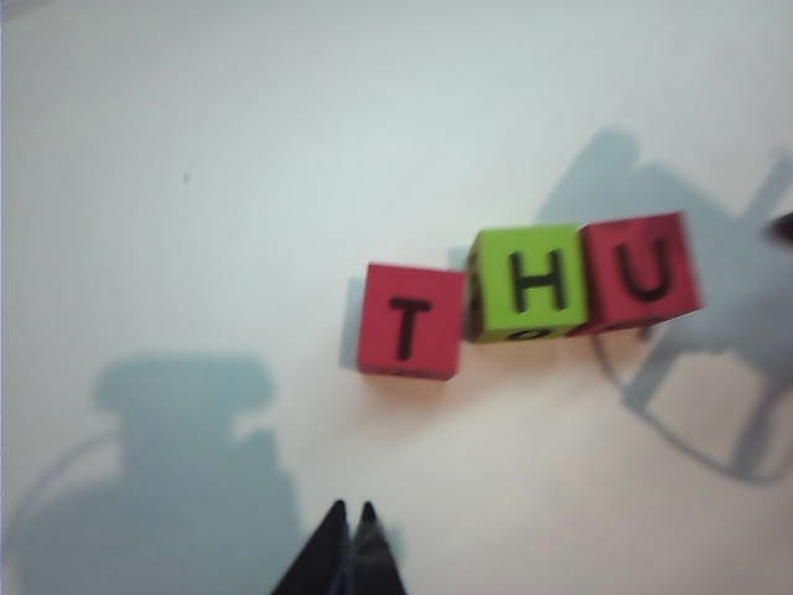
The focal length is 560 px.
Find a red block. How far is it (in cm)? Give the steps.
Location: (411, 319)
Edge pixels: (362, 317), (459, 326)
Apparent span = √((459 − 362)² + (326 − 317)²) = 97 px
Actual span ≈ 4.8 cm
Distance = focal length × actual span ÷ apparent span = 560 × 4.8 ÷ 97 = 27.7 cm
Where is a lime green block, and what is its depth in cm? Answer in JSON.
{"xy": [527, 285], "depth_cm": 27.8}
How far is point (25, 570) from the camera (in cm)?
29.2
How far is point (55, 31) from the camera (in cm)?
35.0
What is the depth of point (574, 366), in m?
0.32
